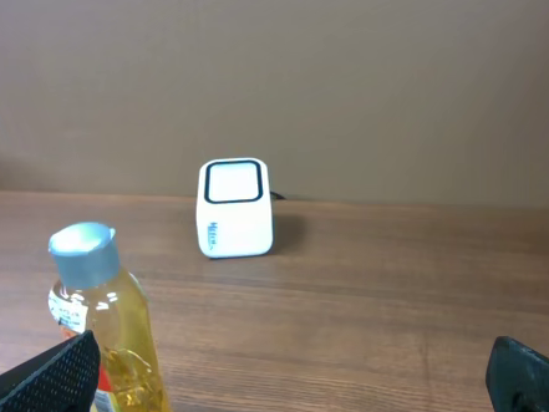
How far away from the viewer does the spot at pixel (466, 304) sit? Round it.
Roughly 39 cm.

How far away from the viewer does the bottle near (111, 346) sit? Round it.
Roughly 22 cm.

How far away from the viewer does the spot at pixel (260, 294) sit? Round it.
Roughly 43 cm.

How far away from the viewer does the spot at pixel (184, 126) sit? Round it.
Roughly 63 cm.

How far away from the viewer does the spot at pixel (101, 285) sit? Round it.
Roughly 21 cm.

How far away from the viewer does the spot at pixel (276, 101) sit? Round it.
Roughly 59 cm.

